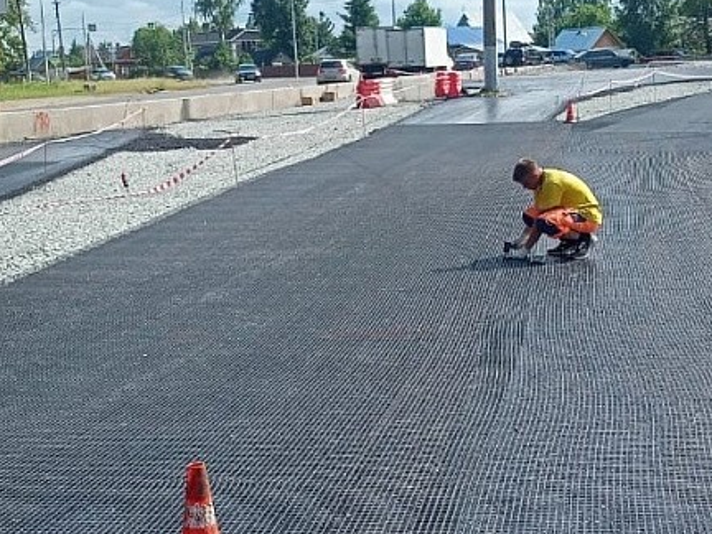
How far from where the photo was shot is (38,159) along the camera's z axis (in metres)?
22.7

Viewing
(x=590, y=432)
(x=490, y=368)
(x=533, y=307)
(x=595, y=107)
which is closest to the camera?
(x=590, y=432)

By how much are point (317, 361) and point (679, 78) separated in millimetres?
33225

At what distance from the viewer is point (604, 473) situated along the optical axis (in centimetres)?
577

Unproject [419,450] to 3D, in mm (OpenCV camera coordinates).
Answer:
(299, 865, 6221)

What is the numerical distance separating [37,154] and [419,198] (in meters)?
10.5

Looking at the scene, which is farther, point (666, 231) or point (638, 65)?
point (638, 65)

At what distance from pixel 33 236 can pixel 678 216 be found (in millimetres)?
6676

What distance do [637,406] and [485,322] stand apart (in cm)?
227

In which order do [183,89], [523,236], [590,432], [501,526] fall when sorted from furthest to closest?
[183,89]
[523,236]
[590,432]
[501,526]

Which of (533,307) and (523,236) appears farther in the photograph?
(523,236)

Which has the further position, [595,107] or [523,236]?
[595,107]

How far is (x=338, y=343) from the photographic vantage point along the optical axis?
8.58 m

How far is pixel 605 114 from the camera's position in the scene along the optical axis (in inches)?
1033

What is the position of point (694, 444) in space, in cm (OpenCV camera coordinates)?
(157, 82, 610)

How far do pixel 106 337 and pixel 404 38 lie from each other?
58.4m

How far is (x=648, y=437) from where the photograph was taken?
246 inches

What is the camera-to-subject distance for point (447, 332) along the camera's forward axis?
28.6 ft

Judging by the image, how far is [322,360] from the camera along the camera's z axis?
815 centimetres

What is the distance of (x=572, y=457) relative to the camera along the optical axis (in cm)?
601

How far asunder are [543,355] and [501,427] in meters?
1.51

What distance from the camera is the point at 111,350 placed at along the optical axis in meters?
8.69

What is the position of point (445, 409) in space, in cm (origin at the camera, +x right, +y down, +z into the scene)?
(47, 74, 689)
